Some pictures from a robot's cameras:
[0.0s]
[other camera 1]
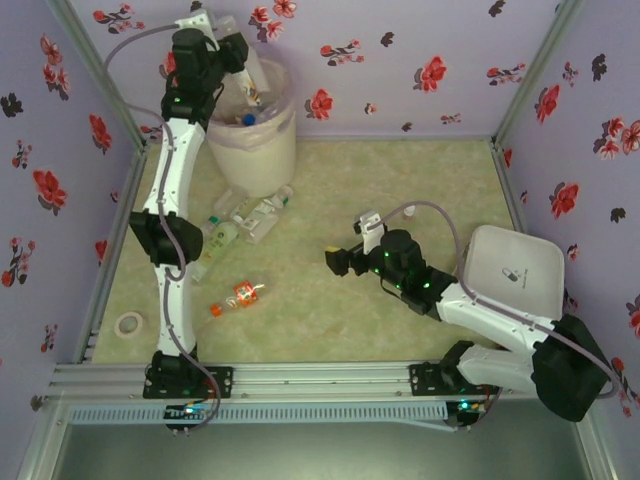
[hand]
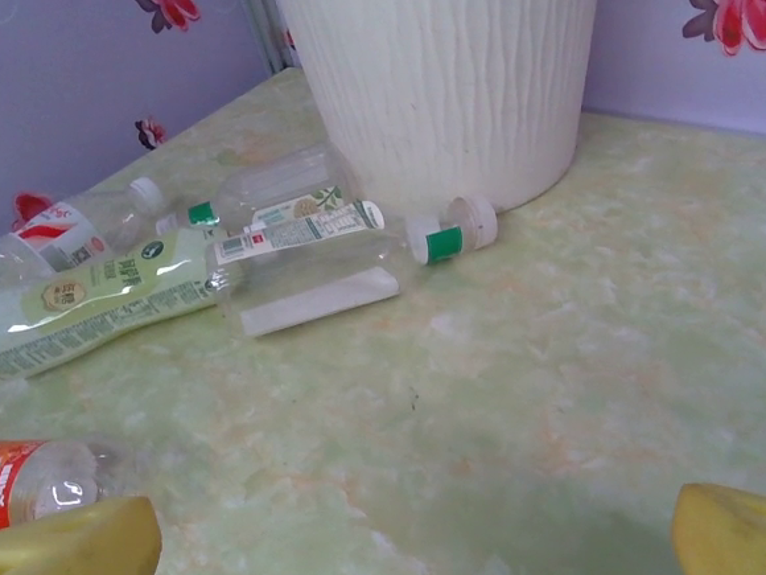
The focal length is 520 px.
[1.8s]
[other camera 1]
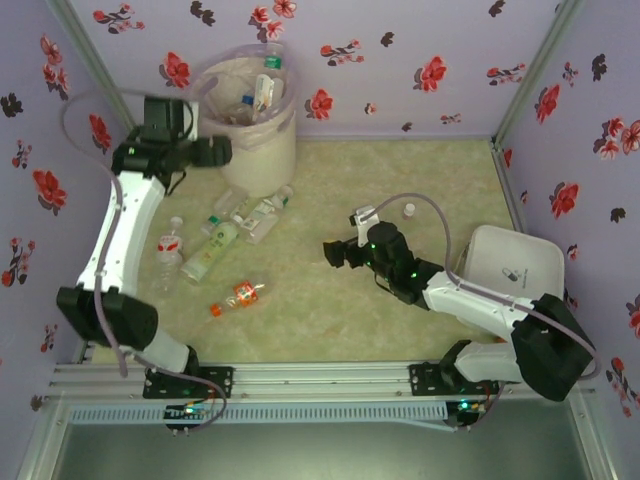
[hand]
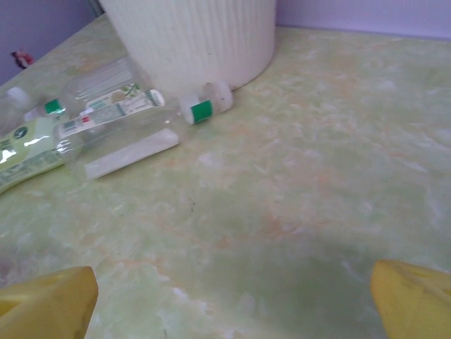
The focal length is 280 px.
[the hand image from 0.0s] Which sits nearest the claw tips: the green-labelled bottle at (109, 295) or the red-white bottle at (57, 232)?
the green-labelled bottle
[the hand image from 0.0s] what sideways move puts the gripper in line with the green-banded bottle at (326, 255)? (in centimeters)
left: 5cm
